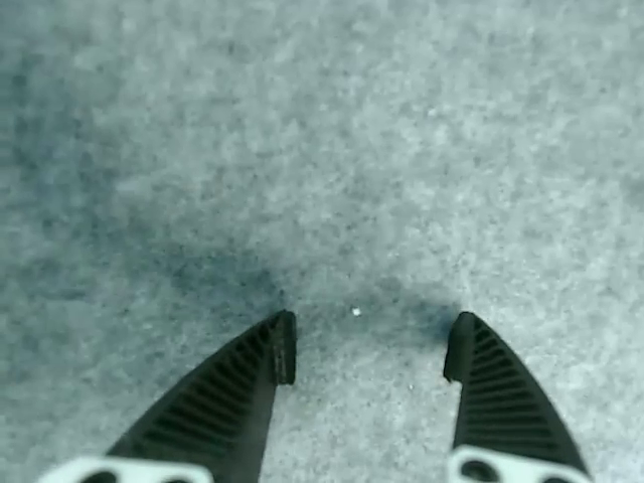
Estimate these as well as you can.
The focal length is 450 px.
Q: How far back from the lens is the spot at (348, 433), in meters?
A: 0.124 meters
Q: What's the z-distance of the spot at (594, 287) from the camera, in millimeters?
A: 125 millimeters
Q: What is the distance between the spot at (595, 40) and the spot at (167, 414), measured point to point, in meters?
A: 0.131 meters
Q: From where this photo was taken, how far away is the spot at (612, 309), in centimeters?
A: 12.7 centimeters
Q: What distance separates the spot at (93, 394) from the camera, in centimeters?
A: 11.6 centimeters
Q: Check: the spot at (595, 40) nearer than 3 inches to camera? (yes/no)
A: no
